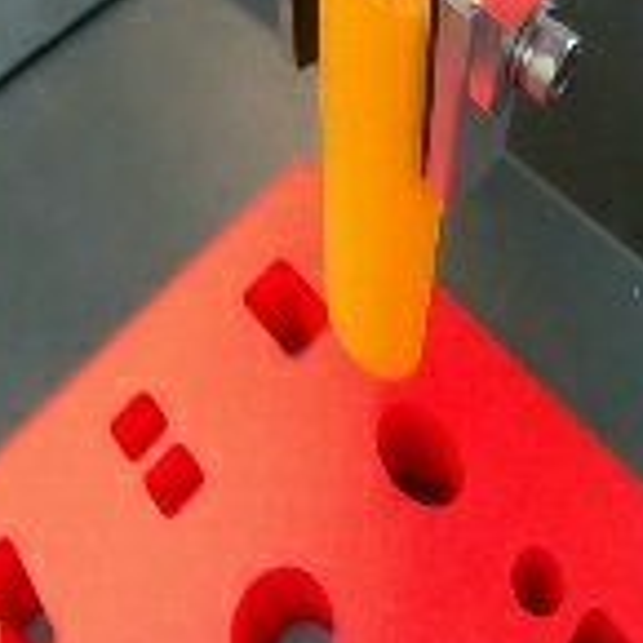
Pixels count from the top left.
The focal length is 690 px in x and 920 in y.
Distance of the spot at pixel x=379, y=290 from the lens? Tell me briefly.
About 175 mm.
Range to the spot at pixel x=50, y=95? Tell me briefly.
Depth: 451 mm.
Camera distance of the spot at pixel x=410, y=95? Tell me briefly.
About 132 mm from the camera.
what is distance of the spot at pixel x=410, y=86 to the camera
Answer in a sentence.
The camera is 131 mm from the spot at pixel x=410, y=86.
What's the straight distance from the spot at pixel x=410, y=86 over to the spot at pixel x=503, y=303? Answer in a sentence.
My estimate is 228 mm.
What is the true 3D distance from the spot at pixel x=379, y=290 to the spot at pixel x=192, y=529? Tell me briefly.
Close to 123 mm.
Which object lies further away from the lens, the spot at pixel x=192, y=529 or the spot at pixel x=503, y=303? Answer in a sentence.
The spot at pixel x=503, y=303 is more distant.
